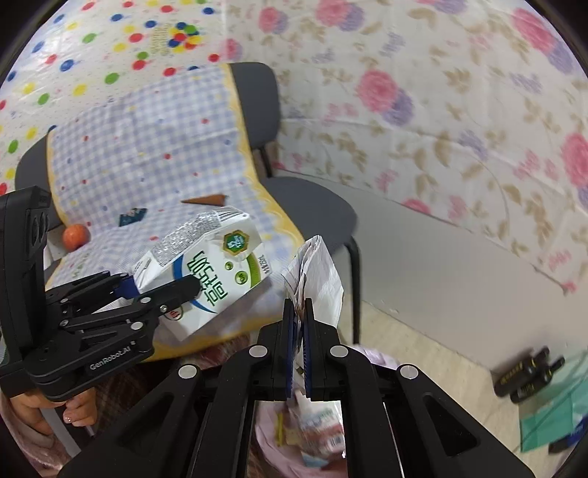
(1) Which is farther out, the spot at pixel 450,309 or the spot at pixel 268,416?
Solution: the spot at pixel 450,309
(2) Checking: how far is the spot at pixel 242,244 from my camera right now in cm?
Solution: about 17.8 cm
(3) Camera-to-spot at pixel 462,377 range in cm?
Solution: about 49.2 cm
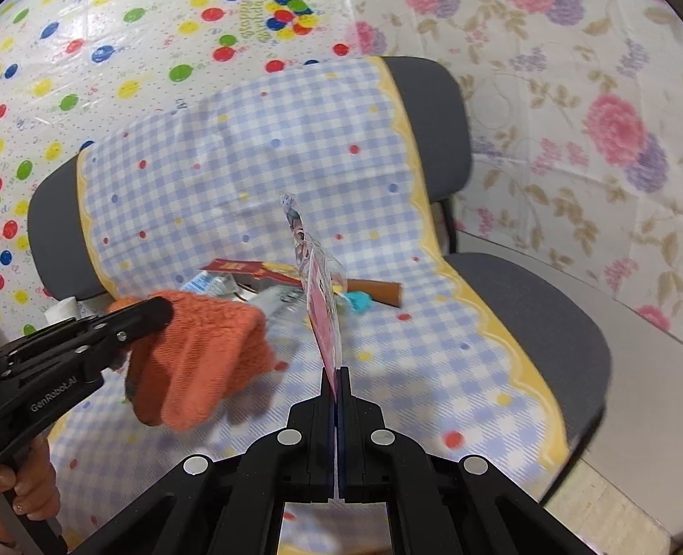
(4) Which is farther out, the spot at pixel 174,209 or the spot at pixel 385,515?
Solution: the spot at pixel 174,209
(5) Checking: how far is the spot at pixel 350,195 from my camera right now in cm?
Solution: about 45.0 cm
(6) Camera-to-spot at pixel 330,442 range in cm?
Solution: about 7.5 cm
